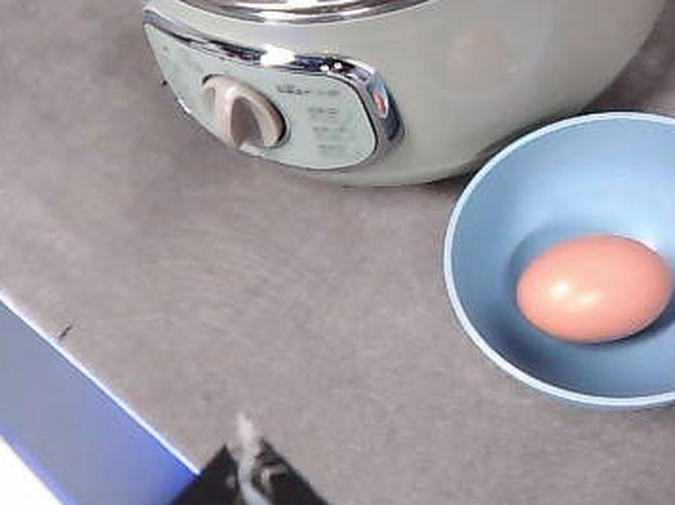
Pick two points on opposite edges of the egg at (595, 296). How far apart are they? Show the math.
Actual size ~ 4.3 cm
Edge pixels: (595, 236), (595, 342)
Size in pixels = 342 - 236 = 106 px
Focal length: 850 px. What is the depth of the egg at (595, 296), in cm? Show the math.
Distance = focal length * actual size / size in pixels = 850 * 4.3 / 106 = 34.5 cm
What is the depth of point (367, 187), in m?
0.431
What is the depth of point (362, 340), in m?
0.398
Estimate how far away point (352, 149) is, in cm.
36.4
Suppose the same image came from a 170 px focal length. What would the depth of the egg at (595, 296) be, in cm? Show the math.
Distance = focal length * actual size / size in pixels = 170 * 4.3 / 106 = 6.9 cm
